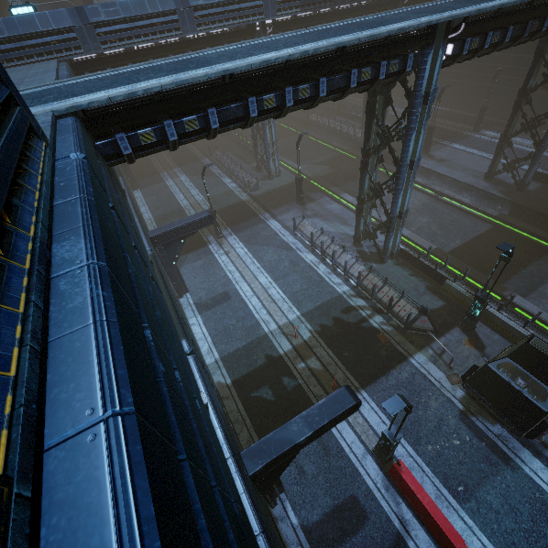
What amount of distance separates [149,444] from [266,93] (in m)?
10.2

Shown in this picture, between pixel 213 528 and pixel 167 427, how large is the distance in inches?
31.8

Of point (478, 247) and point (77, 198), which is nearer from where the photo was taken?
point (77, 198)

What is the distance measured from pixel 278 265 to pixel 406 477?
1304cm

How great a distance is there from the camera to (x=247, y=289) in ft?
61.2

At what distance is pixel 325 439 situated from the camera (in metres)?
12.1

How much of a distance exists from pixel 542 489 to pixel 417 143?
14.4 m

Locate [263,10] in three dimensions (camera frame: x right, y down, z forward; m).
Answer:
(-0.73, -18.15, 19.94)

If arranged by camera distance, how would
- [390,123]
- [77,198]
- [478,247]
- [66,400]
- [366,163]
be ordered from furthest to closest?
[390,123]
[478,247]
[366,163]
[77,198]
[66,400]

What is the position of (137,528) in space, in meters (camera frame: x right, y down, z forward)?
(-0.58, 1.07, 1.25)

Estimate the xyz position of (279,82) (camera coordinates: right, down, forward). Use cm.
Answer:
(19, -606, 921)

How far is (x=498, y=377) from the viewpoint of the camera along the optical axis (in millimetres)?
11336

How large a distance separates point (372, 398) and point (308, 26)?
1036 inches

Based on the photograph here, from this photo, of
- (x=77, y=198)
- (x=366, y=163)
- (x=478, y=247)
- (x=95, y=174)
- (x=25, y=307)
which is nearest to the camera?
(x=25, y=307)

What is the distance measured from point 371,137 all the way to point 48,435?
57.6ft

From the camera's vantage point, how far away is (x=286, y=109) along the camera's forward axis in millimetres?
9831

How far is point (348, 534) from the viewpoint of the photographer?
10027 millimetres

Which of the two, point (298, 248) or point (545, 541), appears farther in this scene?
point (298, 248)

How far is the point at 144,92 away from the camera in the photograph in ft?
23.2

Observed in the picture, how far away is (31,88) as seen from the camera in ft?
30.7

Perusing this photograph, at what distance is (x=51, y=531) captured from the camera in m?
1.25

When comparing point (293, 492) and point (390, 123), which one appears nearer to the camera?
point (293, 492)

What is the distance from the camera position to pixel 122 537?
1.21 meters
